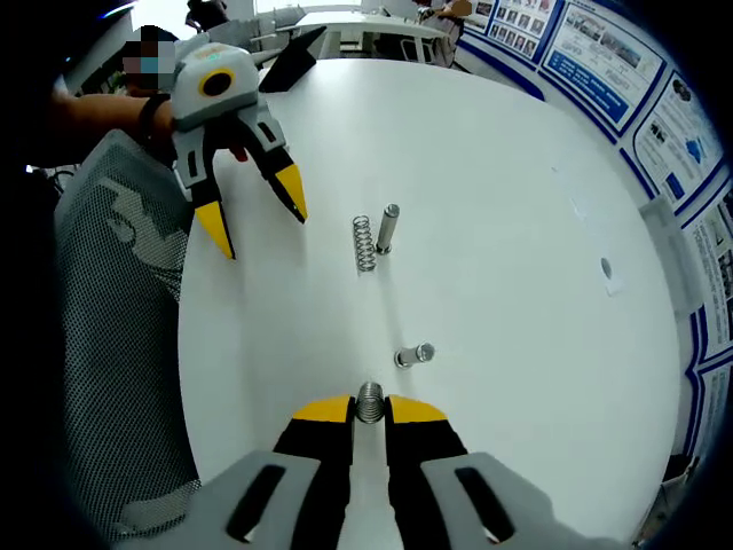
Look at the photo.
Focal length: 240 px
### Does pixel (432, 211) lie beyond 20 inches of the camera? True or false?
false

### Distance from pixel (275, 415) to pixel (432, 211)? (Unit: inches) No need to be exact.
10

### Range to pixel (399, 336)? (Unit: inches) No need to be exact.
8

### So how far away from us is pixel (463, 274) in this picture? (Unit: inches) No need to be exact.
9

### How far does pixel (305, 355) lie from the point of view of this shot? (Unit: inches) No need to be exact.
7

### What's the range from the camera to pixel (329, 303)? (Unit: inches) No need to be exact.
8

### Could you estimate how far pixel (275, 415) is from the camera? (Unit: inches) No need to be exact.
6

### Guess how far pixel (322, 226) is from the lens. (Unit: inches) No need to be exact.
9

